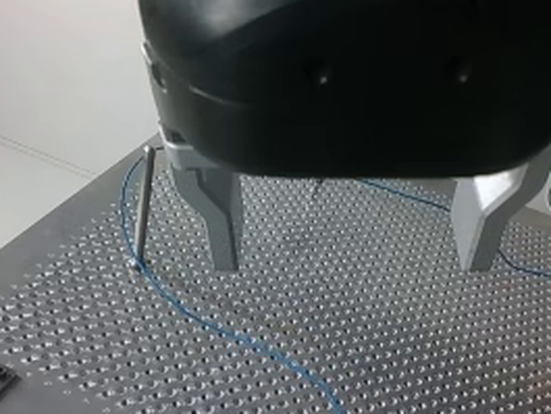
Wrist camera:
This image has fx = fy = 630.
i need the depth for the spot at (x=300, y=188)
A rough figure will do.

about 93 cm

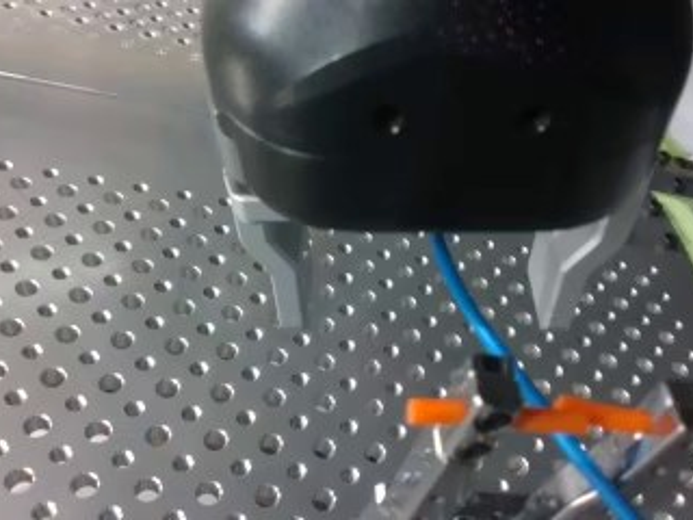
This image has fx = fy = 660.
i need the depth for the black prong seen at (x=494, y=380)
A rough figure will do.

about 8 cm

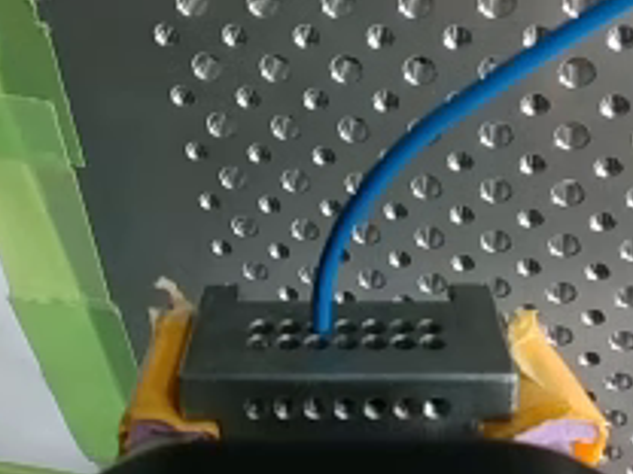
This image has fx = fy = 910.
i need the depth for the spot at (x=132, y=253)
A rough figure will do.

about 32 cm

